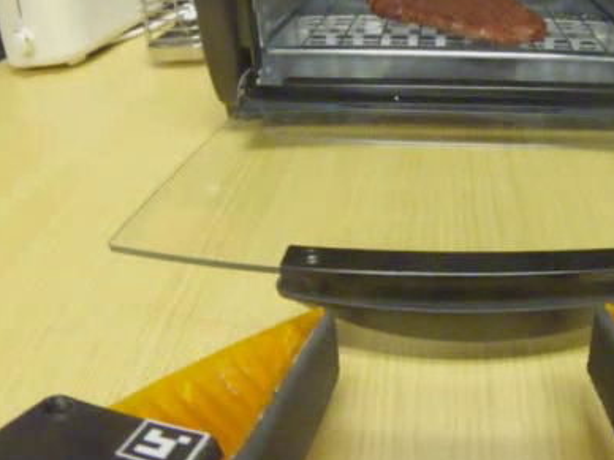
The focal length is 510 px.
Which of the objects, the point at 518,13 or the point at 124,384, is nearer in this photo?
the point at 124,384

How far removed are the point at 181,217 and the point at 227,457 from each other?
0.609ft

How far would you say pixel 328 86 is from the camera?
0.298 metres

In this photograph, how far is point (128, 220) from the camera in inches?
10.50

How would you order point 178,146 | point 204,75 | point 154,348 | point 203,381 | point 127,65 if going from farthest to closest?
point 127,65 > point 204,75 > point 178,146 > point 154,348 > point 203,381

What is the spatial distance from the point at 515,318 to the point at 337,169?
14.1cm

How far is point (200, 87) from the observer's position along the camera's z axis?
40.5 centimetres

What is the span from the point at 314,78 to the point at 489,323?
201 millimetres

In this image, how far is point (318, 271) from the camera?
165 mm

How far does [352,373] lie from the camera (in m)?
0.179

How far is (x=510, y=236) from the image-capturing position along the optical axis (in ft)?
0.728

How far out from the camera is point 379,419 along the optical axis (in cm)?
16.2

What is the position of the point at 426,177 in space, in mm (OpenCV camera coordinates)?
(64, -32, 268)

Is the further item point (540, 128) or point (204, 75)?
point (204, 75)

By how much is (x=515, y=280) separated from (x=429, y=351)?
0.052 metres

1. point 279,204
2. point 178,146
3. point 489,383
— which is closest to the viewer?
point 489,383

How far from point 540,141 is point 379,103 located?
0.340 ft

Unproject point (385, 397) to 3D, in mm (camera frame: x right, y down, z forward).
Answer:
(23, 68, 169)

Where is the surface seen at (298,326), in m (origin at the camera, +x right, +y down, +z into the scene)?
(-0.004, 0.034, 0.155)

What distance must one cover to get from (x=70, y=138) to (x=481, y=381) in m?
0.332

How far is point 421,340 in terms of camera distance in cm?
18.7

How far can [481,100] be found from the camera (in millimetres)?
279

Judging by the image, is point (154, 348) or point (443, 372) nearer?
point (443, 372)
